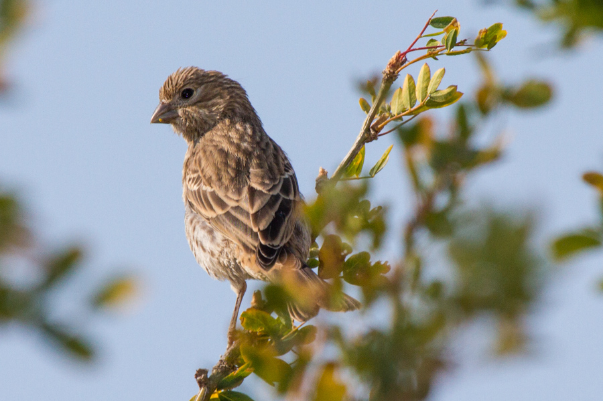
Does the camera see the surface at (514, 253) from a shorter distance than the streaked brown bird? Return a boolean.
True
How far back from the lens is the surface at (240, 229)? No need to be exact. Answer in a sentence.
The surface at (240, 229) appears at a camera distance of 40 cm.
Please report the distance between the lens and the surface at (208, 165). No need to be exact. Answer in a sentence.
Relative to the camera, the surface at (208, 165) sits at a depth of 45 cm.
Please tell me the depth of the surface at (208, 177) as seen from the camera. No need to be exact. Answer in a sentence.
The surface at (208, 177) sits 44 cm from the camera.
